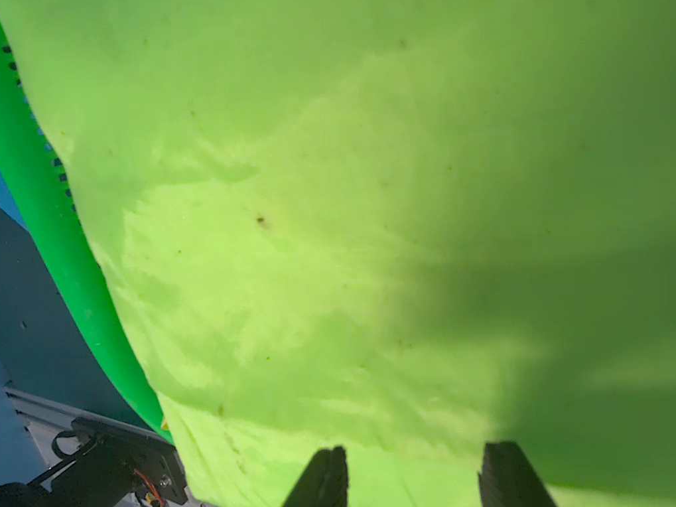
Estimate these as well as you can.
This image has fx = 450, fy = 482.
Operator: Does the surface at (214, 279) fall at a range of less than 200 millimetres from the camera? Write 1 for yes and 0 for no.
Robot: 1
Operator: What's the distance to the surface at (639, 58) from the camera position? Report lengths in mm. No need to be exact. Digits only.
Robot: 61
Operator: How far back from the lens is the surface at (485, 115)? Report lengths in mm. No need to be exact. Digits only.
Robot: 75
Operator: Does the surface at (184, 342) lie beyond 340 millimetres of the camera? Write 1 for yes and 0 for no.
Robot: 0
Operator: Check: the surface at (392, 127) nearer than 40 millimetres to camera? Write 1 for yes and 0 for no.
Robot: 0
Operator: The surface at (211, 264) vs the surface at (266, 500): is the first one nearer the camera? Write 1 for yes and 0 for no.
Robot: 1
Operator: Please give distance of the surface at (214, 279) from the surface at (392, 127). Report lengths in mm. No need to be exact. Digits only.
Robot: 65
